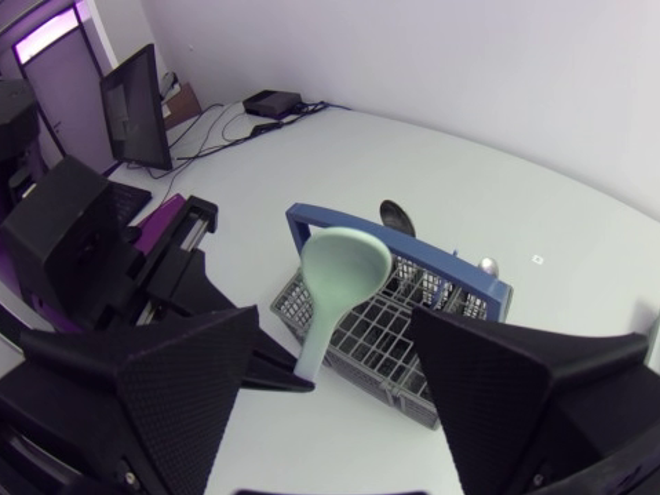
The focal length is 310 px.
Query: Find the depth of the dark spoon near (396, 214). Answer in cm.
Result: 26.1 cm
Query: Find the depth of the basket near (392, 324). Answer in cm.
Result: 28.9 cm
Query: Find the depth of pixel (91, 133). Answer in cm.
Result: 280.7 cm
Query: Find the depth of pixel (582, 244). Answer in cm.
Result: 40.8 cm
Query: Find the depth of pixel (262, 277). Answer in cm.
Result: 53.2 cm
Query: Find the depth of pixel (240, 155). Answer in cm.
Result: 88.3 cm
